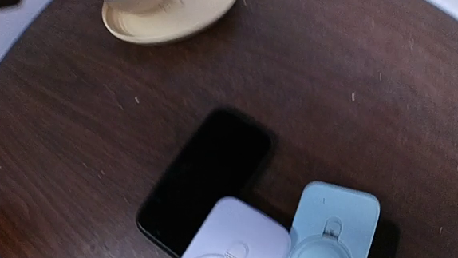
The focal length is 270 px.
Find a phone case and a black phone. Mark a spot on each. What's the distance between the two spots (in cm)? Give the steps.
Phone case: pixel (233, 256), depth: about 22.4 cm
Black phone: pixel (217, 164), depth: about 26.1 cm
Difference across the image: about 8.1 cm
Depth difference = 26.1 - 22.4 = 3.7 cm
Total distance = sqrt(difference across the image^2 + depth difference^2) = sqrt(8.1^2 + 3.7^2) = 8.9 cm
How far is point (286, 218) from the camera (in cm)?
25.5
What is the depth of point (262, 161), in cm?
26.2
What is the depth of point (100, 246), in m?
0.251
